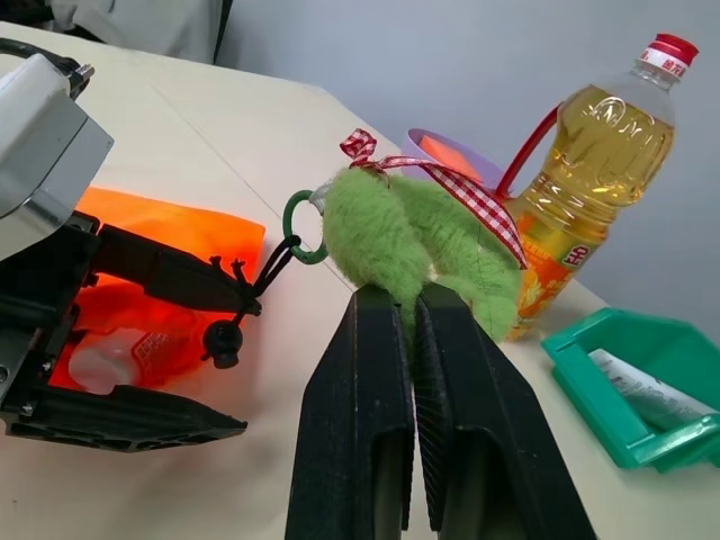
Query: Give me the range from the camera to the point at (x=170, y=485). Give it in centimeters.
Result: 19.1 cm
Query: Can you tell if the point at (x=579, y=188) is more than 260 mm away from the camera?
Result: Yep
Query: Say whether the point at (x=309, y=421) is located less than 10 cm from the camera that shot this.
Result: Yep
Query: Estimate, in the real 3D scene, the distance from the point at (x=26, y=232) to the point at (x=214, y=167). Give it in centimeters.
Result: 37.7 cm
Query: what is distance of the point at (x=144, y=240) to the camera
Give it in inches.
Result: 7.8 in
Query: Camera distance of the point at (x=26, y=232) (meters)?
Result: 0.102 m
